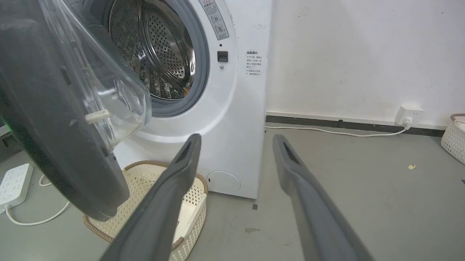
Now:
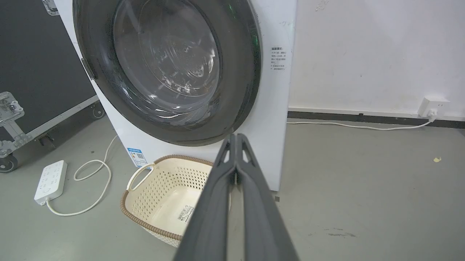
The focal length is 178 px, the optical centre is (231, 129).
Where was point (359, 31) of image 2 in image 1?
[340, 39]
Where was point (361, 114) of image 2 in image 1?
[340, 120]
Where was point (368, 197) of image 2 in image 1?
[345, 204]
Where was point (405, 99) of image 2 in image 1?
[383, 107]
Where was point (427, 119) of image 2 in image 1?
[403, 127]
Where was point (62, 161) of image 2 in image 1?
[27, 165]
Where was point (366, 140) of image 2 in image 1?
[345, 146]
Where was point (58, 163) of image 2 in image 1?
[22, 167]
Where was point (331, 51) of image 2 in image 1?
[312, 58]
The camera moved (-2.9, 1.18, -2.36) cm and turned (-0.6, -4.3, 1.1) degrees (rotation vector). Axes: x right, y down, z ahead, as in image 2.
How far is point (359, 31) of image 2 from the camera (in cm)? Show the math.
In image 1: (340, 39)
Lens distortion: small
With the camera's turn undone = (340, 39) rotated by (0.6, 4.3, -1.1) degrees = (358, 30)
Parallax in x = 358 − 359 = -1 px, too small to triangulate
Estimated depth ≈ 72.3 cm
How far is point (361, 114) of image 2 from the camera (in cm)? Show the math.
In image 1: (340, 120)
Lens distortion: small
With the camera's turn undone = (340, 120) rotated by (0.6, 4.3, -1.1) degrees = (359, 115)
Parallax in x = 359 − 361 = -2 px, too small to triangulate
Estimated depth ≈ 89.7 cm
